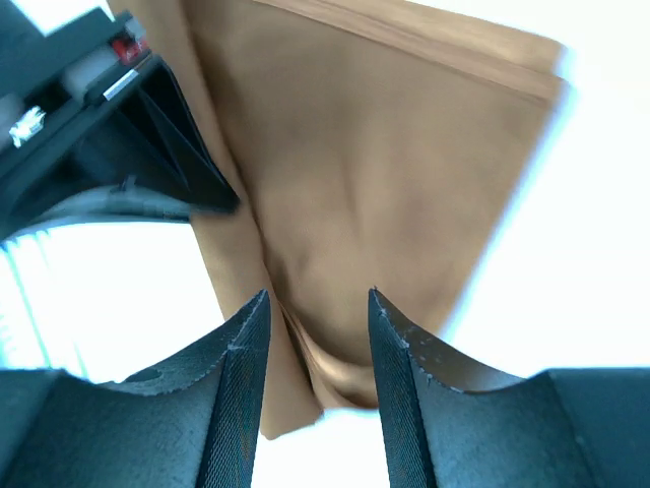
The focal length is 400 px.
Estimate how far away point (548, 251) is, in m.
0.169
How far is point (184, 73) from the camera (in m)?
0.204
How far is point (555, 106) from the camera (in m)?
0.156
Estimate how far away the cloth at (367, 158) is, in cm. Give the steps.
Real span ≈ 17.9 cm
Edges: (191, 222), (561, 90)
Apparent span = √((561 - 191)² + (222 - 90)²) = 393 px
Depth = focal length × real span / apparent span = 400 × 17.9 / 393 = 18.2 cm
